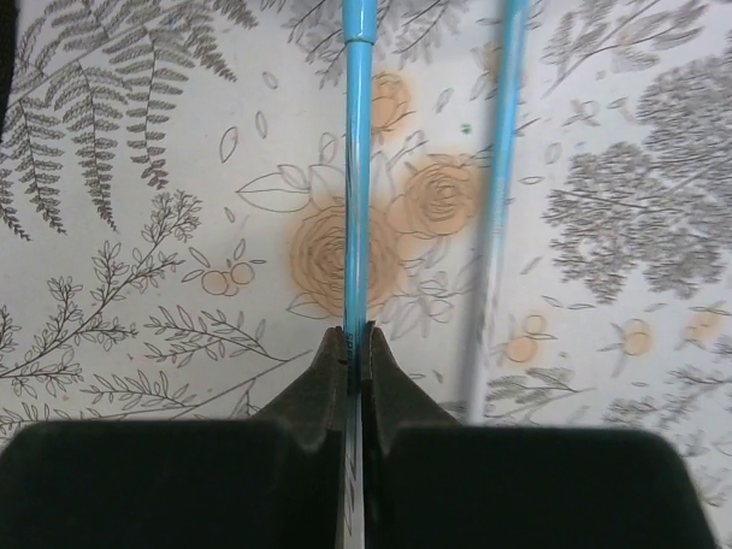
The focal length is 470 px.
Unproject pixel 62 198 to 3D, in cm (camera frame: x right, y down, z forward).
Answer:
(-10.6, -2.7, 16.3)

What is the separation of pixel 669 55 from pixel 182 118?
17.5 centimetres

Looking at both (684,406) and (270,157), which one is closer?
(270,157)

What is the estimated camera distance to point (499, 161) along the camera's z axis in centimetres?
16.3

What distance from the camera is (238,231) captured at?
0.557 feet

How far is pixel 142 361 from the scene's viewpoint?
17.5 cm

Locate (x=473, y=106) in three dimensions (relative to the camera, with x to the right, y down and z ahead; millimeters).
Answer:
(38, -60, 168)

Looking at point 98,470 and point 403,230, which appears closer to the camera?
point 98,470

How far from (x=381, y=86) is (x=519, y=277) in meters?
0.09

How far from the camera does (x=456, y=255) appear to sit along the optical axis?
177 millimetres

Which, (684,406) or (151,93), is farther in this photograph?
(684,406)

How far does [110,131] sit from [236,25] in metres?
0.06

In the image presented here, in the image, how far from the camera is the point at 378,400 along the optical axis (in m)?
0.09

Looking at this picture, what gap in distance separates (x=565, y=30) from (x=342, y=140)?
87 mm

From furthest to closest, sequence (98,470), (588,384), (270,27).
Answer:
(588,384) → (270,27) → (98,470)

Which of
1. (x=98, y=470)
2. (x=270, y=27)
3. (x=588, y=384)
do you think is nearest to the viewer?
(x=98, y=470)

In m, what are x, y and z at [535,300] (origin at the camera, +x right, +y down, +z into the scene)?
(0.065, 0.010, 0.182)

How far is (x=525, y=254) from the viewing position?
179 mm

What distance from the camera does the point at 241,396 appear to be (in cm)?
18.0

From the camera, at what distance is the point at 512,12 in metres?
0.16

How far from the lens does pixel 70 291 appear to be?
169 millimetres

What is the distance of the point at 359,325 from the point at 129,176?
9.8 centimetres

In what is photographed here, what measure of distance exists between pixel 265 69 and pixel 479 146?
80 millimetres
